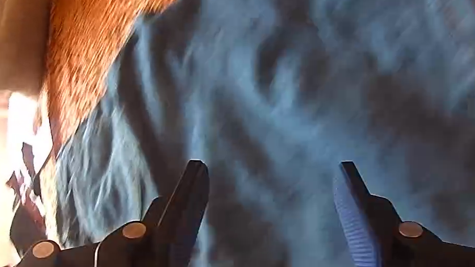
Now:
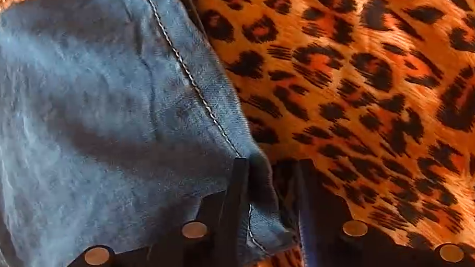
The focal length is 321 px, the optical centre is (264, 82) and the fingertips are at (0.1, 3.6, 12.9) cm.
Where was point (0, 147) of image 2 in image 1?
[197, 113]
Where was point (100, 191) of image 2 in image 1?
[374, 171]
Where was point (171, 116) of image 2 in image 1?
[457, 101]
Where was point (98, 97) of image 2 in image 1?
[366, 74]
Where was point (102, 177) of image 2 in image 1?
[378, 158]
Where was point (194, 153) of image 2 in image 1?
out of view
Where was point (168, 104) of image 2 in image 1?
[455, 90]
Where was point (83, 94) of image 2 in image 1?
[344, 69]
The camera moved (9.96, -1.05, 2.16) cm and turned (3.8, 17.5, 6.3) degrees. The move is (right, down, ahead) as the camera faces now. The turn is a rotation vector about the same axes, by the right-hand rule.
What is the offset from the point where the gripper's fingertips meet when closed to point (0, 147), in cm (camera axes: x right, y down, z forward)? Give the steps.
Match in image 1: (197, 113)
Lens distortion: too large to triangulate
Depth ≈ 19.5 cm
Right of the camera ≈ -22.0 cm
Down from the camera ≈ 5.5 cm
Offset = (right, down, depth) - fingertips = (-22.0, 5.5, 19.5) - (0.1, 3.6, 12.9) = (-22.1, 1.9, 6.6) cm
Would closing now pinch that exact spot? no
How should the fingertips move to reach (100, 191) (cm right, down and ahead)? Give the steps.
Match in image 1: (374, 171)
Lens distortion: too large to triangulate
Depth ≈ 15.2 cm
Right of the camera ≈ -9.0 cm
Down from the camera ≈ 6.0 cm
Offset = (right, down, depth) - fingertips = (-9.0, 6.0, 15.2) - (0.1, 3.6, 12.9) = (-9.1, 2.4, 2.3) cm
Would closing now pinch that exact spot? no
